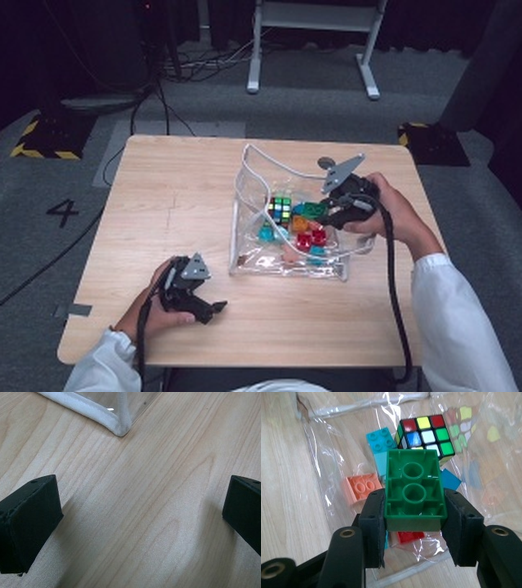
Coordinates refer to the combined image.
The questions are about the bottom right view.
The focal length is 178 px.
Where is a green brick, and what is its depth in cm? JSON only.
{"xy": [413, 488], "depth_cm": 8.7}
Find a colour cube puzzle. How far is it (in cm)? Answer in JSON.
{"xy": [423, 434], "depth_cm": 20.8}
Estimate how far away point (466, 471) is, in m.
0.276
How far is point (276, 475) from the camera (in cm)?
22.2
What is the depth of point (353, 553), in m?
0.056
